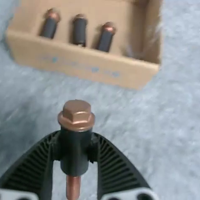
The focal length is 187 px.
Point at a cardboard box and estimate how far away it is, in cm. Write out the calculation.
Pixel: (81, 66)
Edges: (6, 44), (161, 44)
Size in the image = 161 - 6 = 155 px
True size: about 16.1 cm
Depth = focal length * true size / size in the image = 187 * 16.1 / 155 = 19.4 cm
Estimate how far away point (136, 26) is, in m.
0.28
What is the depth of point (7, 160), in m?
0.18
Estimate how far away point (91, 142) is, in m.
0.12
